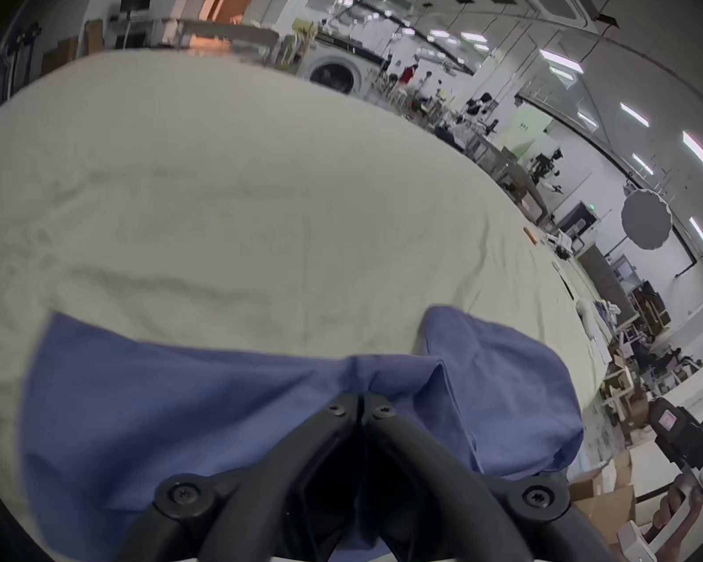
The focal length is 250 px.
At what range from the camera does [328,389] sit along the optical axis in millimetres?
113

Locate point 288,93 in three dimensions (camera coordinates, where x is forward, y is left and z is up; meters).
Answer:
(0.496, 0.164, 0.465)

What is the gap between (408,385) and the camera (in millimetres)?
127

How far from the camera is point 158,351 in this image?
0.350 feet

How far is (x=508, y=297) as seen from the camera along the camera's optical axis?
33.6 cm

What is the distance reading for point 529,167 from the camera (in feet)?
11.358

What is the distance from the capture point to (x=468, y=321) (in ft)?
0.739

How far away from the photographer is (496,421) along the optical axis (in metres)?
0.129

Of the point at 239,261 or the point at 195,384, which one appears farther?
the point at 239,261

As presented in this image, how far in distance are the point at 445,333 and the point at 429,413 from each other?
0.100 m

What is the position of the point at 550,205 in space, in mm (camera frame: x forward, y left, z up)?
(3658, -3800, 1489)

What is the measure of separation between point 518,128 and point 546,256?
18.196 feet

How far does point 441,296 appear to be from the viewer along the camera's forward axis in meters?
0.253

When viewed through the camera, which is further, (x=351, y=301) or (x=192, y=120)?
(x=192, y=120)

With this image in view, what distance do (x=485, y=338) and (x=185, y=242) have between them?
24.5 centimetres

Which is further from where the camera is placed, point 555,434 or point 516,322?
point 516,322

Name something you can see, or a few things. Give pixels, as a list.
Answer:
- shirt (170, 404)

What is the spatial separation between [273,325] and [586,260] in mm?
3985
